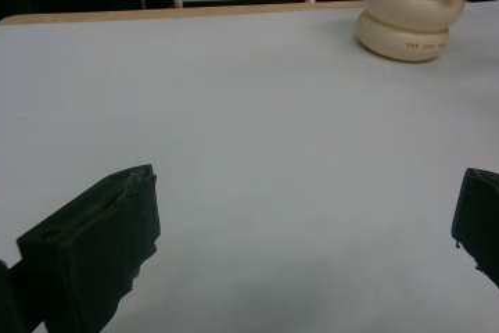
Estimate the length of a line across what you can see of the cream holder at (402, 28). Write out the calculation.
True size ≈ 9.4 cm
Opposite edges: (356, 30), (448, 30)
Size in the image = 448 − 356 = 92 px
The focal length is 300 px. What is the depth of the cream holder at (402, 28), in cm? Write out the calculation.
Depth = focal length × true size ÷ size in the image = 300 × 9.4 ÷ 92 = 30.7 cm
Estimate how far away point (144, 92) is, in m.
0.25
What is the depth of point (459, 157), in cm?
21.9
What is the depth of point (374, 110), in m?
0.26
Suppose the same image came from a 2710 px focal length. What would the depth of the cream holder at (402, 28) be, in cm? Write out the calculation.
Depth = focal length × true size ÷ size in the image = 2710 × 9.4 ÷ 92 = 276.9 cm
